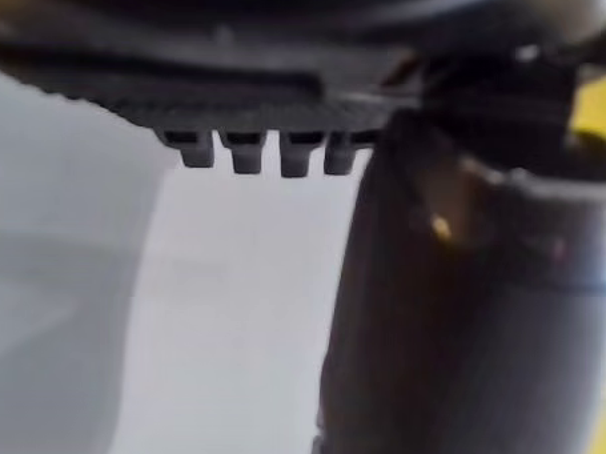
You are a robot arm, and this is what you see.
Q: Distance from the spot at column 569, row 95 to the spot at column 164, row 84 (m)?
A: 0.055
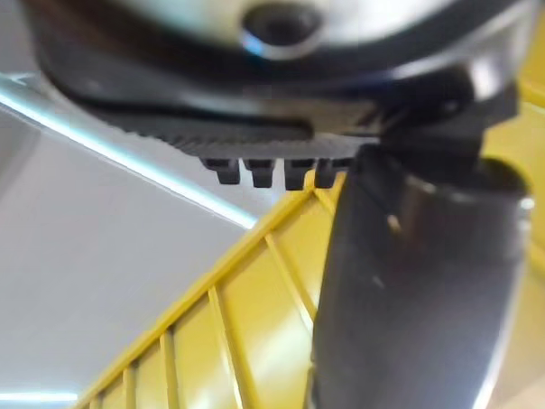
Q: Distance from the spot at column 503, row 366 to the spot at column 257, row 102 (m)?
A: 0.186
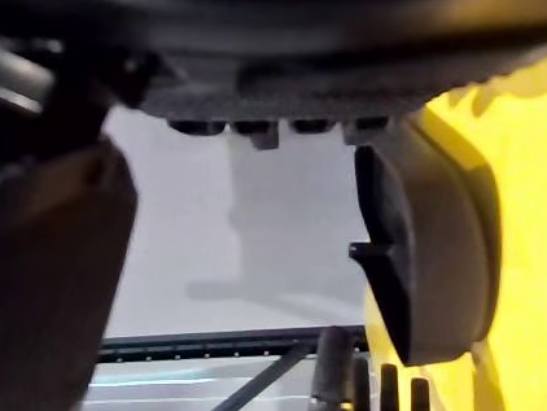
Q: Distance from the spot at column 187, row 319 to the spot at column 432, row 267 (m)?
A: 0.656
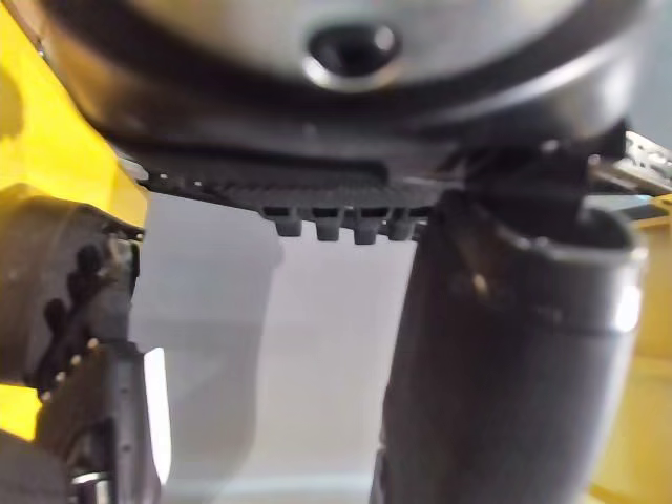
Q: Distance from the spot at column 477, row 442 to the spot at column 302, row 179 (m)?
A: 0.056
